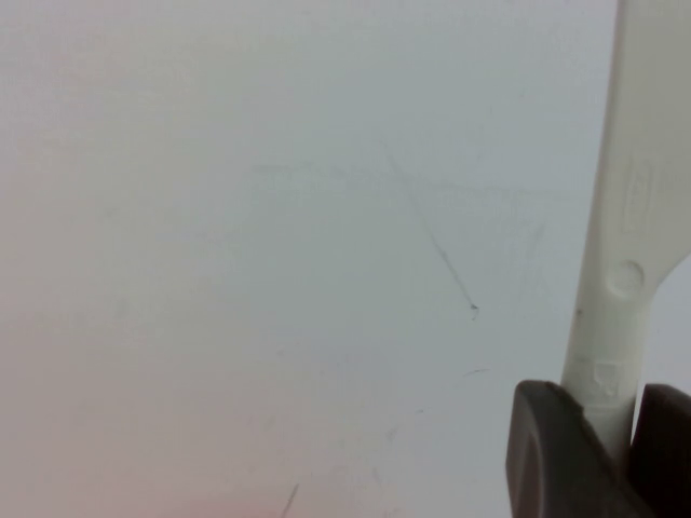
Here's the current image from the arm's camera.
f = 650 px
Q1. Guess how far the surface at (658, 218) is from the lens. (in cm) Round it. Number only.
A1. 11

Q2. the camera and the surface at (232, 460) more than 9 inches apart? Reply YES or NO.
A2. YES

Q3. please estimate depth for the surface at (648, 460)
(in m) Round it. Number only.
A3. 0.11

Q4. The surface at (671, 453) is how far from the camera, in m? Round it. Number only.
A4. 0.10

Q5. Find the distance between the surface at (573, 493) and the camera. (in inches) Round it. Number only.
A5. 3

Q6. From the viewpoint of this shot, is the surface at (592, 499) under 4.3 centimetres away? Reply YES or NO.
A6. NO

